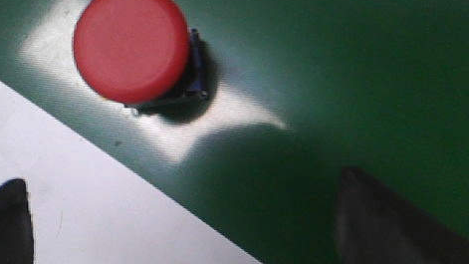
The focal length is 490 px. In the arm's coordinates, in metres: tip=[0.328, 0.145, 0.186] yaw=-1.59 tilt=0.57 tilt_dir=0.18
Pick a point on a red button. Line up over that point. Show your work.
Red button: pixel (132, 33)
Spot straight below the gripper: (216, 194)
Gap right in the picture ≈ -0.018 m
Gap up in the picture ≈ 0.051 m
Picture right, in the arm's axes = (cos(yaw), sin(yaw)) = (cos(-1.59), sin(-1.59)) = (-0.019, -1.000)
Picture up, in the arm's axes = (-sin(yaw), cos(yaw)) = (1.000, -0.019)
Move = gap right × picture right + gap up × picture up = -0.018 × (-0.019, -1.000) + 0.051 × (1.000, -0.019) = (0.051, 0.017) m
New position = tip + move = (0.328, 0.145) + (0.051, 0.017) = (0.379, 0.162) m
Length of the move = √(0.051² + 0.017²) = 0.054 m
Lined up to begin with (within 0.02 m)? 0.054 ≥ 0.02, so no
